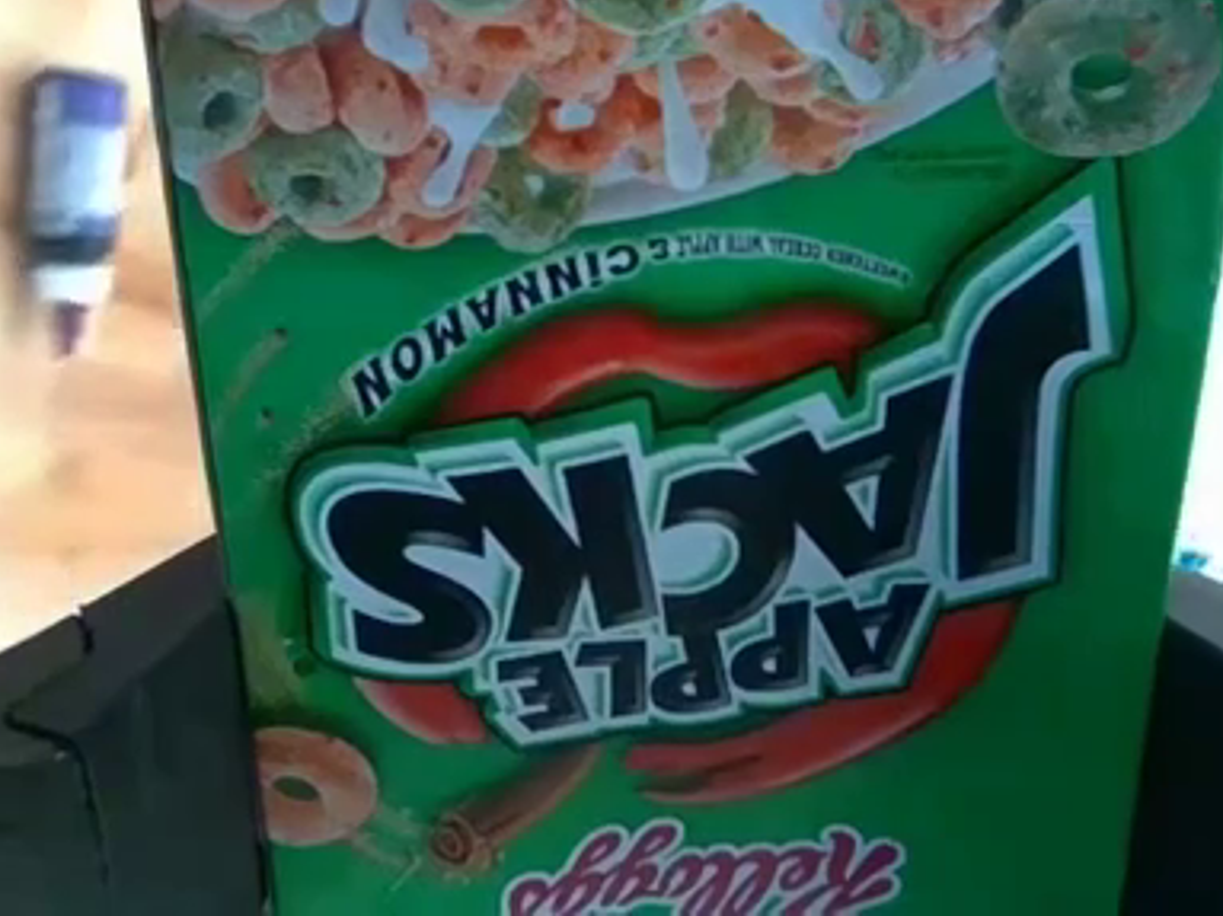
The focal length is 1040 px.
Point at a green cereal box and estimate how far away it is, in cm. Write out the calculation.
Pixel: (700, 71)
Edges: (193, 341), (1205, 341)
Size in the image = 1205 - 193 = 1012 px
Physical size ≈ 6.8 cm
Distance from the camera = focal length × physical size / size in the image = 1040 × 6.8 / 1012 = 7.0 cm
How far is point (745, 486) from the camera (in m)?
0.071
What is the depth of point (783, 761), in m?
0.076
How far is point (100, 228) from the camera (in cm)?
43.9
